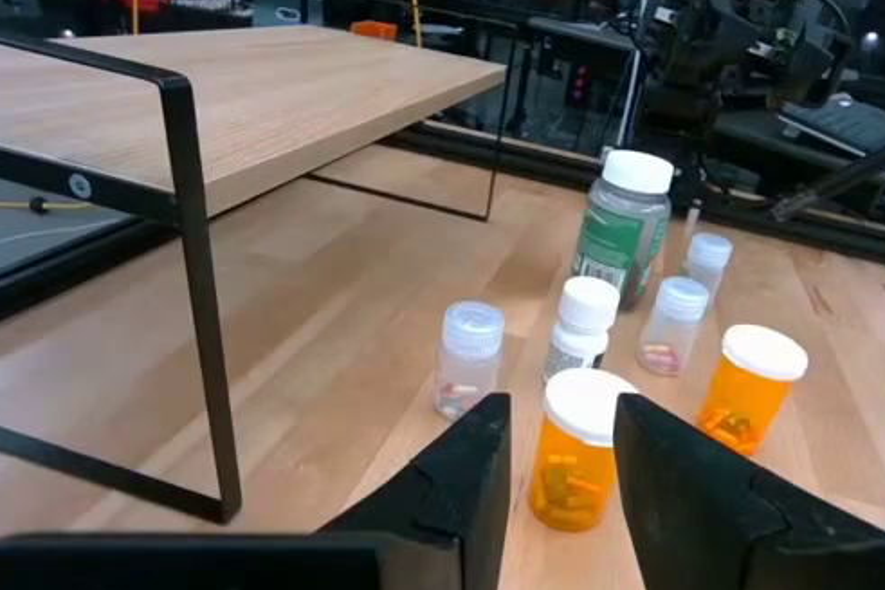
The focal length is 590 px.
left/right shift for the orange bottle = 1.9 centimetres to the right
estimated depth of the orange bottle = 24.7 centimetres
